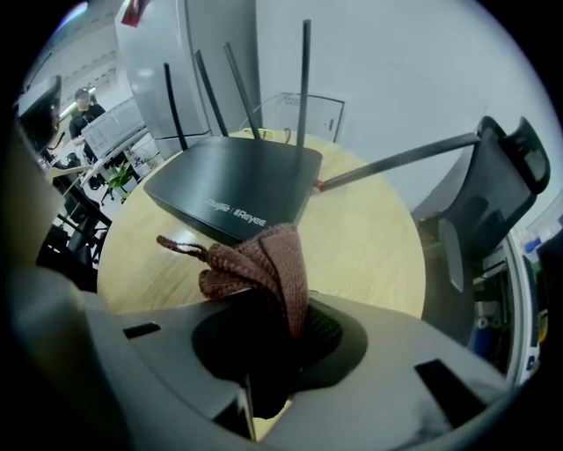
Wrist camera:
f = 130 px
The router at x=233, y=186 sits 14 cm from the camera.
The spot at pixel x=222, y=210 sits 13 cm from the camera.
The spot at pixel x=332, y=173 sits 23 cm from the camera.
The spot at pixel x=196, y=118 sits 39 cm from the camera.
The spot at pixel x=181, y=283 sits 12 cm from the camera.
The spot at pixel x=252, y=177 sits 15 cm from the camera.
